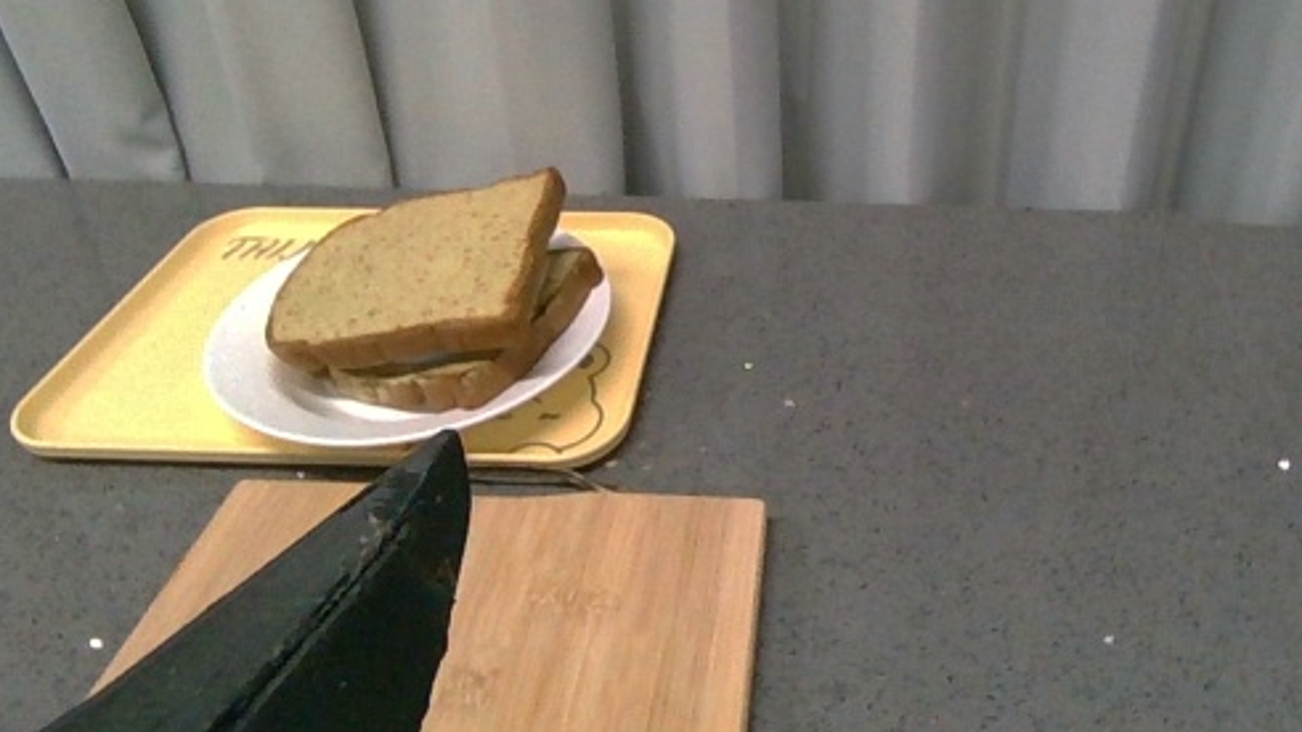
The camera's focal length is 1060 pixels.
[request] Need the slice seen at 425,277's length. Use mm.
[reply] 143 millimetres
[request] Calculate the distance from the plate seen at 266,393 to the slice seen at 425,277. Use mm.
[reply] 99 millimetres
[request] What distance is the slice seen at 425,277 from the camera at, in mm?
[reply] 510 millimetres
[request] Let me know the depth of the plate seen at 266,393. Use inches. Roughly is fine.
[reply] 20 inches
